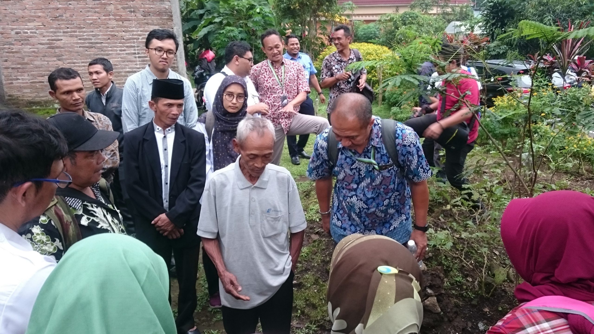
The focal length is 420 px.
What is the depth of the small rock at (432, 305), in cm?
310.5
